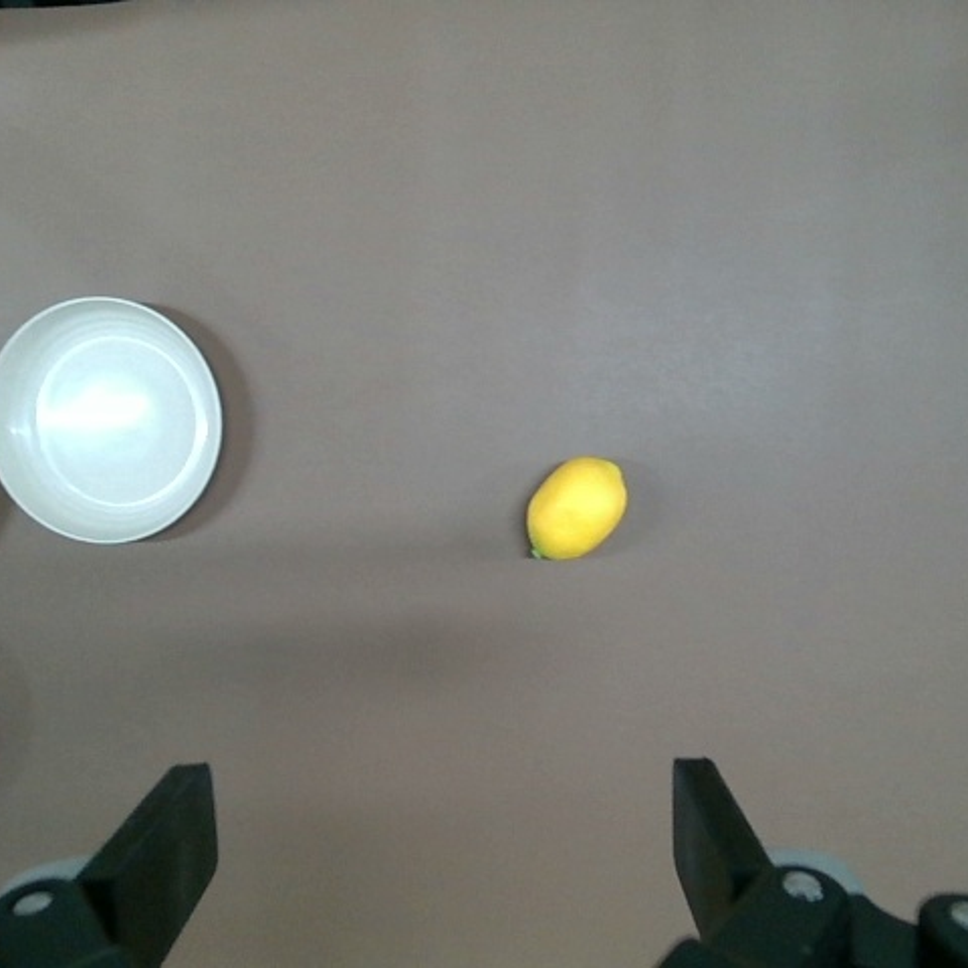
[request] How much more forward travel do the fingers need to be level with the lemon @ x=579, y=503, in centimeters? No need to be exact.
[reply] 41
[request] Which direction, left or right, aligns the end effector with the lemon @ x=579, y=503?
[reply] right
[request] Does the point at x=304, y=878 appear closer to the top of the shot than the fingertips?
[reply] no
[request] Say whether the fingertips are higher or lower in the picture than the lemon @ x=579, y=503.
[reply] lower
